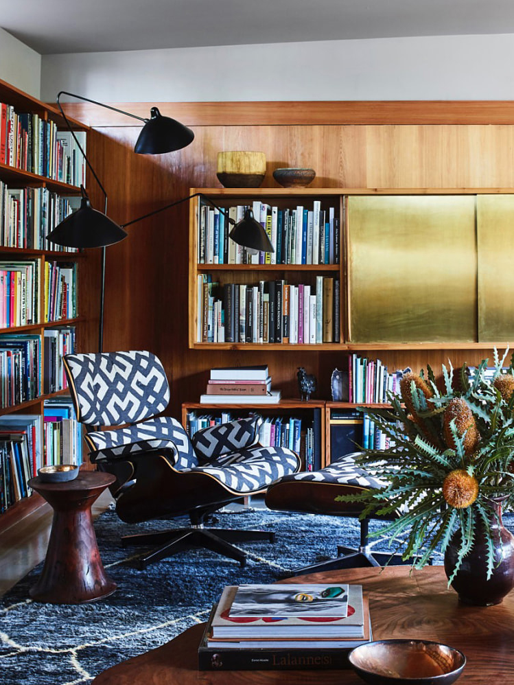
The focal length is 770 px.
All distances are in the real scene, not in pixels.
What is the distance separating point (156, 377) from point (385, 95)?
2.11 m

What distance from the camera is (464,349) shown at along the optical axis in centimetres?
451

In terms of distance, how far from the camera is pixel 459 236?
421 cm

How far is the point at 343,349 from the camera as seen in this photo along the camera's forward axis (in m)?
4.22

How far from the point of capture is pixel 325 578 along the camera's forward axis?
1.81 m

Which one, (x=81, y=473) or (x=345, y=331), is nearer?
(x=81, y=473)

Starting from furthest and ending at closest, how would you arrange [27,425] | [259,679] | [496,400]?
[27,425] > [496,400] > [259,679]

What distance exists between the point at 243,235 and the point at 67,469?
1425 mm

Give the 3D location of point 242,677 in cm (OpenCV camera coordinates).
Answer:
(-3, 58, 134)

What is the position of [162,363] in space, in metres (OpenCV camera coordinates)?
(-0.56, 0.13, 4.61)

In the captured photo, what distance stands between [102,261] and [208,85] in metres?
1.20

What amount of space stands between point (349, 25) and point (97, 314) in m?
2.19

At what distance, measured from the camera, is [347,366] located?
14.8 ft

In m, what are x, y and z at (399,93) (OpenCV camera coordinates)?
(0.82, -1.43, 4.41)

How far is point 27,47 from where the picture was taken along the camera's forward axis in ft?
14.5

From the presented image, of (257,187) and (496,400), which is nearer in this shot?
(496,400)

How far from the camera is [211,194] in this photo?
169 inches

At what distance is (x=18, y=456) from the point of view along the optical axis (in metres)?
3.79

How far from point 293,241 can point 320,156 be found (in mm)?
569

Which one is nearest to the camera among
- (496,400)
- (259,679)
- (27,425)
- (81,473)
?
(259,679)

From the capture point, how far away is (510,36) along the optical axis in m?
4.37

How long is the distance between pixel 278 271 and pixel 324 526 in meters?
1.53

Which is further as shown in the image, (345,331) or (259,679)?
(345,331)
